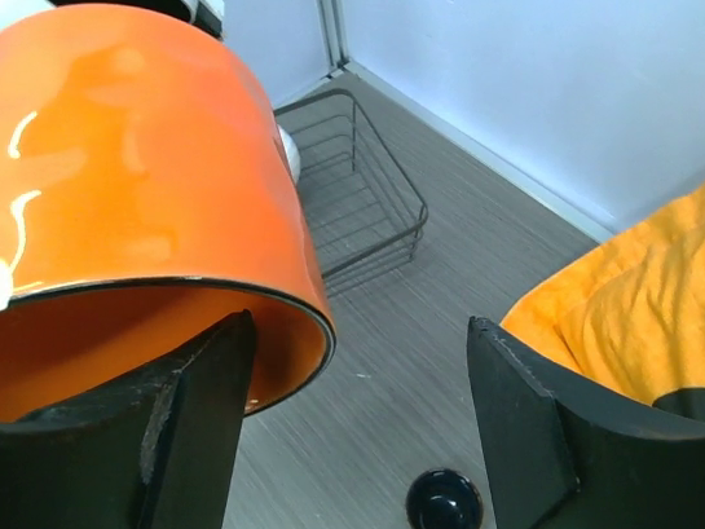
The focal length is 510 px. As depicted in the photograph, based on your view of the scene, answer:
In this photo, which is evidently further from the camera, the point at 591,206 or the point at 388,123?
the point at 388,123

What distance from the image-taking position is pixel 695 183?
50.8 centimetres

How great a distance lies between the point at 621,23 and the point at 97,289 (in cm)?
54.8

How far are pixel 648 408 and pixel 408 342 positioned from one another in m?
0.496

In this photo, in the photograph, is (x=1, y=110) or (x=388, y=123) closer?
(x=1, y=110)

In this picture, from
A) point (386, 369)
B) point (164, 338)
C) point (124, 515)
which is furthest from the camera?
point (386, 369)

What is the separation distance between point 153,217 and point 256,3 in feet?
2.511

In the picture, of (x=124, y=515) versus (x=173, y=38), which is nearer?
(x=124, y=515)

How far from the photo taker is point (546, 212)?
2.122 feet

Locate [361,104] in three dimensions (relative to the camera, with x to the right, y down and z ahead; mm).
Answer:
(15, -255, 807)

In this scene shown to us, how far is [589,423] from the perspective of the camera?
0.069 m

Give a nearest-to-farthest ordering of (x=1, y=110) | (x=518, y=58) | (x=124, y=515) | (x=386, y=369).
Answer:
(x=124, y=515) < (x=1, y=110) < (x=386, y=369) < (x=518, y=58)

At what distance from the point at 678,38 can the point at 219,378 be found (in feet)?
1.677

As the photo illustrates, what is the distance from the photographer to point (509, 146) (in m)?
0.701

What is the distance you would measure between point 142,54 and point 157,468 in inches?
3.40

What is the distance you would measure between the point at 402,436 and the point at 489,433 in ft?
1.368

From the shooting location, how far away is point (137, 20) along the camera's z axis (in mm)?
120

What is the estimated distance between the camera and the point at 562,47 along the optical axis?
1.777ft

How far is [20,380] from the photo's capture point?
143 millimetres

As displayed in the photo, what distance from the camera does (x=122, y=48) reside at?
0.111 metres

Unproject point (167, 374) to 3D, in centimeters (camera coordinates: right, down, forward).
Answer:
(-3.5, 2.1, 9.7)

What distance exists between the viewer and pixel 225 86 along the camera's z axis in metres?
0.124

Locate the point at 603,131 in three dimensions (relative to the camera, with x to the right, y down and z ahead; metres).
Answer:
(0.285, -0.151, 0.564)
